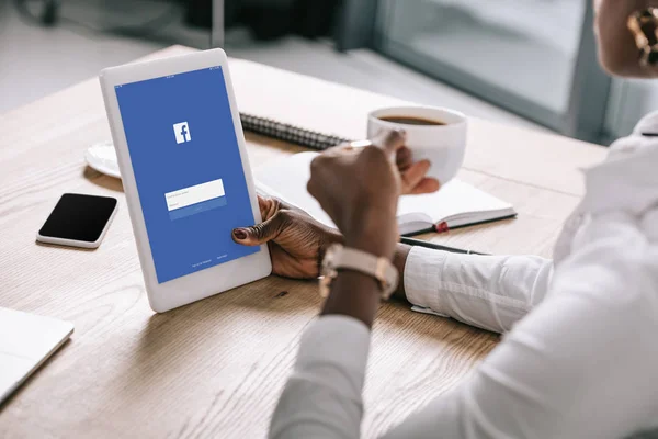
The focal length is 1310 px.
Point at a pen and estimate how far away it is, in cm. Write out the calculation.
Location: (438, 246)
Edges: (400, 239), (489, 255)
Apparent span = sqrt((489 - 400)^2 + (255 - 239)^2) = 90 px
Real span ≈ 9.0 cm
Depth = focal length * real span / apparent span = 1310 * 9.0 / 90 = 131.0 cm
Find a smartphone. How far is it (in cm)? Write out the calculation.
Location: (78, 221)
Edges: (36, 237), (117, 205)
Apparent span = sqrt((117 - 36)^2 + (237 - 205)^2) = 87 px
Real span ≈ 8.8 cm
Depth = focal length * real span / apparent span = 1310 * 8.8 / 87 = 132.5 cm
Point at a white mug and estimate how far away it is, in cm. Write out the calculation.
Location: (428, 136)
Edges: (376, 110), (463, 155)
Apparent span = sqrt((463 - 376)^2 + (155 - 110)^2) = 98 px
Real span ≈ 8.4 cm
Depth = focal length * real span / apparent span = 1310 * 8.4 / 98 = 112.3 cm
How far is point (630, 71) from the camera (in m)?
1.035
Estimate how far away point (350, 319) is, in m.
0.993
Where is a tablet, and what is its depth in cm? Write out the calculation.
Location: (183, 175)
Edges: (163, 60), (205, 295)
Apparent span = sqrt((205 - 163)^2 + (295 - 60)^2) = 239 px
Real span ≈ 21.8 cm
Depth = focal length * real span / apparent span = 1310 * 21.8 / 239 = 119.5 cm
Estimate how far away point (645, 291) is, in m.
0.927
